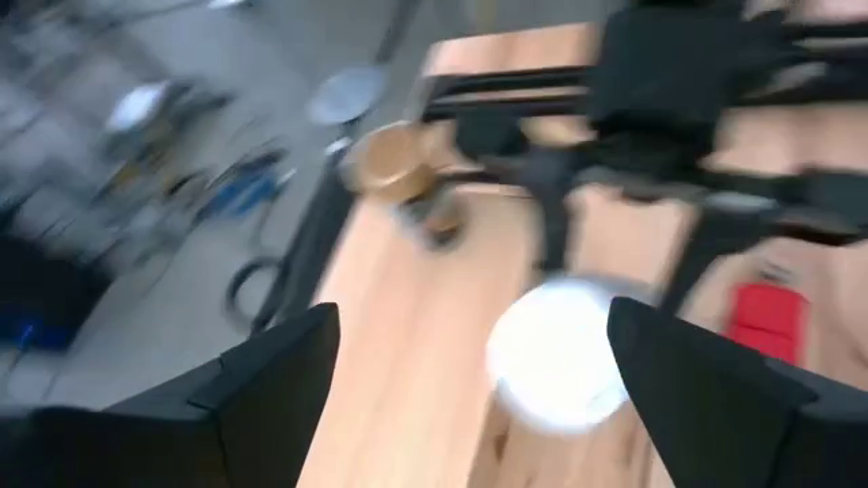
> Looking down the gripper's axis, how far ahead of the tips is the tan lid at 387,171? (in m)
0.218 m
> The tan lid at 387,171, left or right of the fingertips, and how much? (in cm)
left: 4.7 cm
